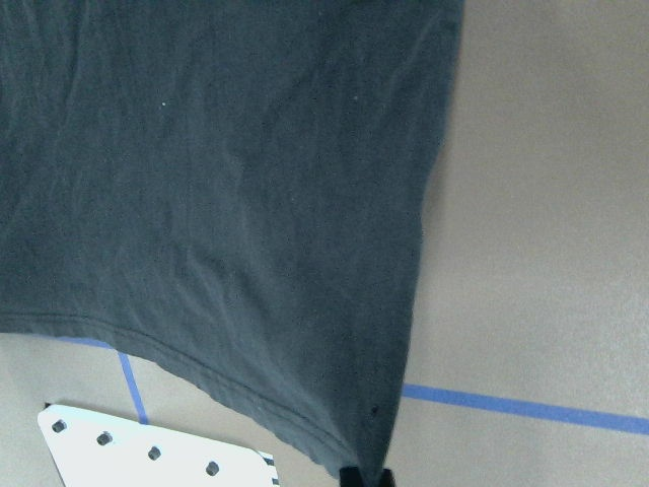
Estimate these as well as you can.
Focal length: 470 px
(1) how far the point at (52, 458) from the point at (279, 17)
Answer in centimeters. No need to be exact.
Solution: It comes to 52 cm.
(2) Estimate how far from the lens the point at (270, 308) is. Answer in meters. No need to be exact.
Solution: The depth is 0.29 m.
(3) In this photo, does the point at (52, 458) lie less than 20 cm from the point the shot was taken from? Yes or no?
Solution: No.
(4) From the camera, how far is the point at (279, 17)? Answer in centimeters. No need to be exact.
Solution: 23 cm or so.
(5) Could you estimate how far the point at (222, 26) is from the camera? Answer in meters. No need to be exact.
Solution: Approximately 0.25 m.
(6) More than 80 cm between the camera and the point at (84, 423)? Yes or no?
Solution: No.
